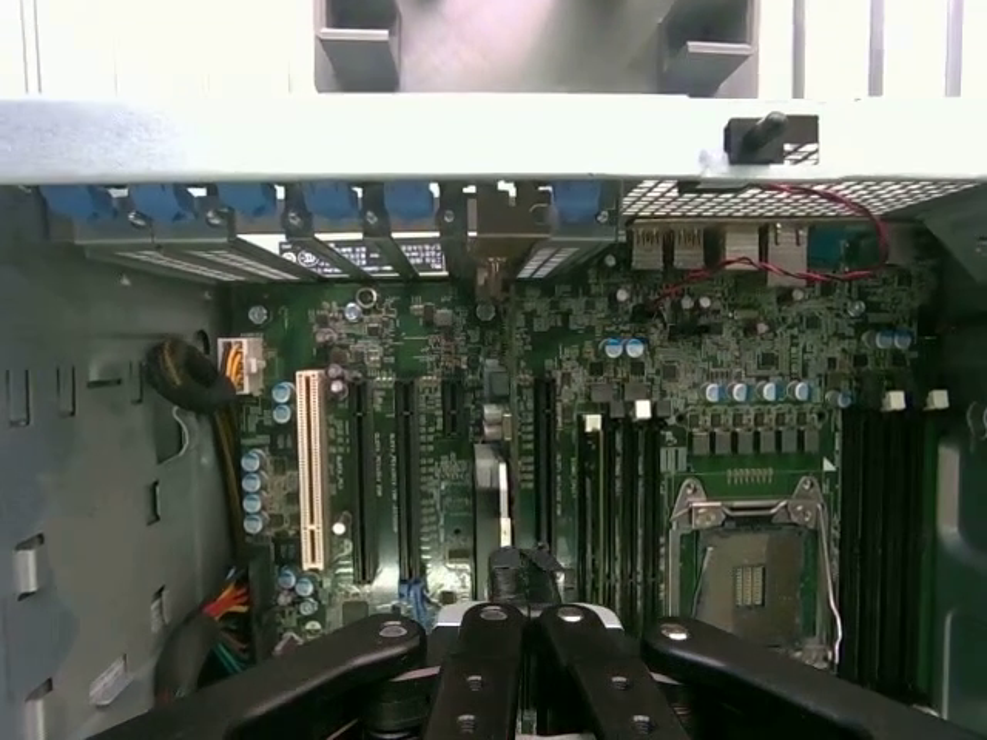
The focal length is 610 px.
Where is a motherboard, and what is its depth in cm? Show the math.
Pixel: (633, 420)
Endpoints: (242, 447), (843, 457)
Span in pixels = sqrt((843 - 242)**2 + (457 - 447)**2) = 601 px
True span ~ 27.5 cm
Distance = focal length * true span / span in pixels = 610 * 27.5 / 601 = 27.9 cm
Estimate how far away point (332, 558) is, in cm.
27.0
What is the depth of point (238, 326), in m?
0.266
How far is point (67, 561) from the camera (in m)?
0.165
